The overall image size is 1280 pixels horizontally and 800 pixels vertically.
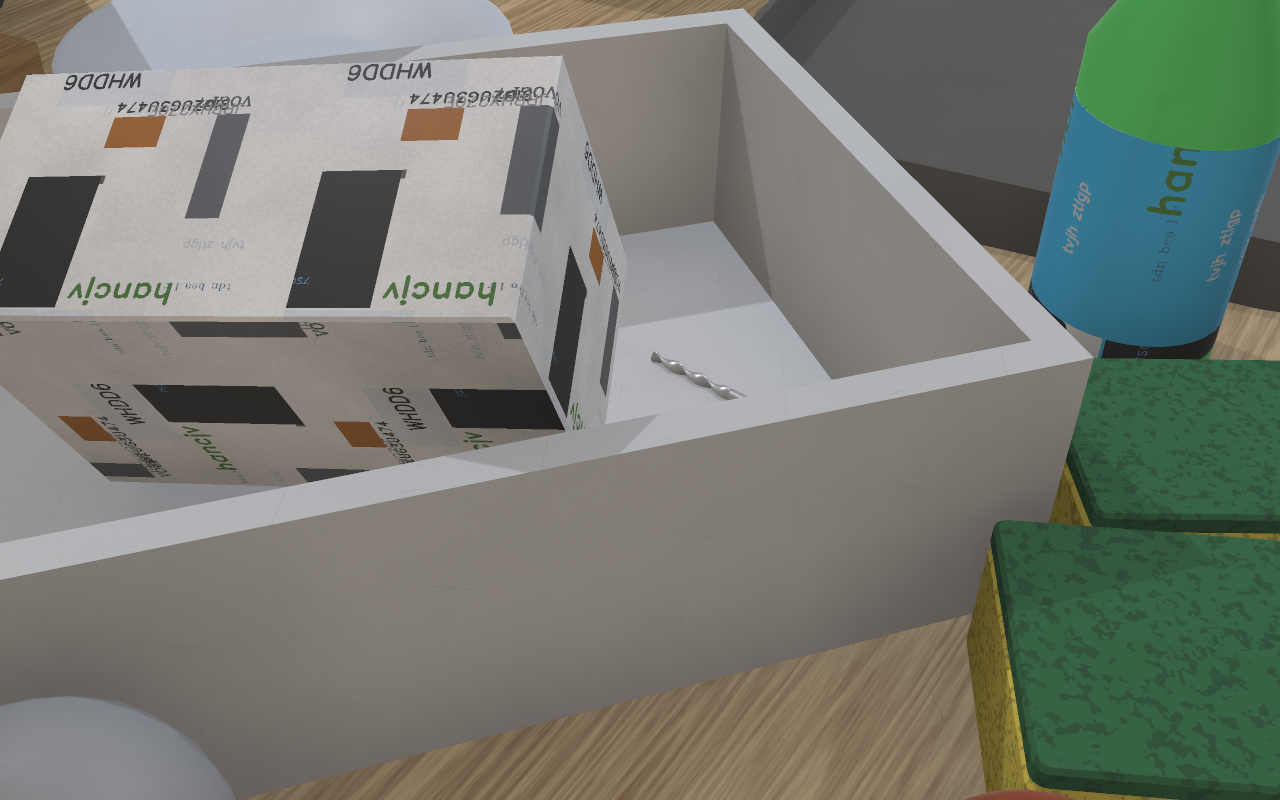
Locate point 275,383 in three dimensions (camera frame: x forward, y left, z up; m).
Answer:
(0.305, 0.079, 0.004)

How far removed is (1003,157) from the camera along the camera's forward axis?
0.53m

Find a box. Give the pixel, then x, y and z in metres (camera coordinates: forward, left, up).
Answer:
(305, 266), at (0.286, 0.068, 0.027)

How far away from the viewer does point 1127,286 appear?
0.39 meters

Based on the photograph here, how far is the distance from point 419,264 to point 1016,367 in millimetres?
129

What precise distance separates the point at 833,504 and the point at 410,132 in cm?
12.1

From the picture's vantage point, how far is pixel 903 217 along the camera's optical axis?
0.36 metres

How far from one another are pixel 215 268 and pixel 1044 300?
242 millimetres

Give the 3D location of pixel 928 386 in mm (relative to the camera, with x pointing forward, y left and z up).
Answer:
(298, -61, 3)

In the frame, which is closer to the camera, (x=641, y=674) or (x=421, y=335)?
(x=421, y=335)

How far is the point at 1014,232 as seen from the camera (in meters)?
0.48

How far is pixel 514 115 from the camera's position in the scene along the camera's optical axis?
296 mm

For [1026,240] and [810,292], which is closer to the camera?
[810,292]

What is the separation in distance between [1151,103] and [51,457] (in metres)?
0.30

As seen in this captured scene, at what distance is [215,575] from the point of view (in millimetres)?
262

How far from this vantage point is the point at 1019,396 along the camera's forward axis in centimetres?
30.7

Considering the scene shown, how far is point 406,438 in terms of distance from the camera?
0.32 metres
